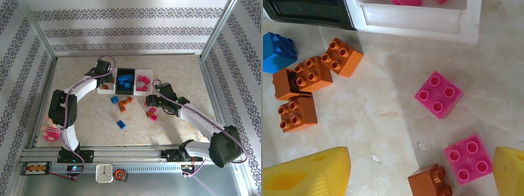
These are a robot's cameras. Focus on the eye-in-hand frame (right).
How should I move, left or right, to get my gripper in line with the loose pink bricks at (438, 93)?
right
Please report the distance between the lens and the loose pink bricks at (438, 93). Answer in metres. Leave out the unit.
0.191
